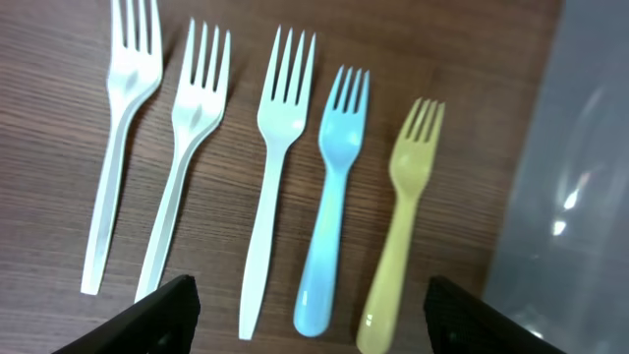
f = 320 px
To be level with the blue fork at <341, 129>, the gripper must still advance 10.8 centimeters.
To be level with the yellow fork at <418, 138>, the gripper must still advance 11.4 centimeters.
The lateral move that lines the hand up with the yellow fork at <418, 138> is 6.3 centimeters to the right.
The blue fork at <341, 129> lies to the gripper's right.
